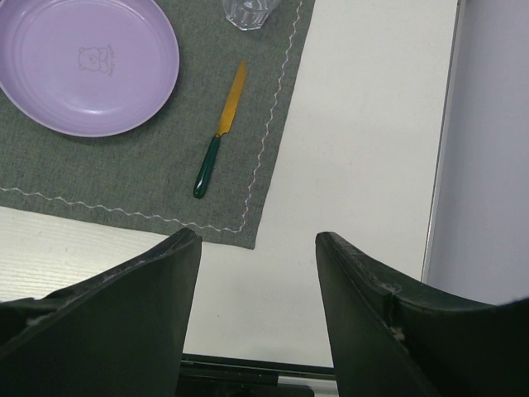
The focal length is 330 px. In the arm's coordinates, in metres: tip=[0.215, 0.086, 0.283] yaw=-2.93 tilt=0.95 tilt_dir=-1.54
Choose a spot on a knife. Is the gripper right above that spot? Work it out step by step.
Knife: pixel (230, 107)
Spot straight below the gripper: (207, 223)
Gap right in the image ≈ 0.026 m
Gap up in the image ≈ 0.152 m
Image right, in the arm's axes = (cos(yaw), sin(yaw)) = (cos(-2.93), sin(-2.93)) = (-0.978, -0.210)
Image up, in the arm's axes = (-sin(yaw), cos(yaw)) = (0.210, -0.978)
Move = gap right × image right + gap up × image up = 0.026 × (-0.978, -0.210) + 0.152 × (0.210, -0.978) = (0.006, -0.154) m
Target = tip + move = (0.215, 0.086) + (0.006, -0.154) = (0.221, -0.068) m
Distance to move = √(0.006² + (-0.154)²) = 0.154 m
Lined up (within 0.02 m)? 0.154 ≥ 0.02, so no
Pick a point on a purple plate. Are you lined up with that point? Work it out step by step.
Purple plate: pixel (88, 66)
Spot straight below the gripper: (207, 223)
Gap right in the image ≈ -0.146 m
Gap up in the image ≈ 0.187 m
Image right, in the arm's axes = (cos(yaw), sin(yaw)) = (cos(-2.93), sin(-2.93)) = (-0.978, -0.210)
Image up, in the arm's axes = (-sin(yaw), cos(yaw)) = (0.210, -0.978)
Move = gap right × image right + gap up × image up = -0.146 × (-0.978, -0.210) + 0.187 × (0.210, -0.978) = (0.182, -0.152) m
Target = tip + move = (0.215, 0.086) + (0.182, -0.152) = (0.397, -0.066) m
Distance to move = √(0.182² + (-0.152)²) = 0.237 m
Lined up (within 0.02 m)? 0.237 ≥ 0.02, so no
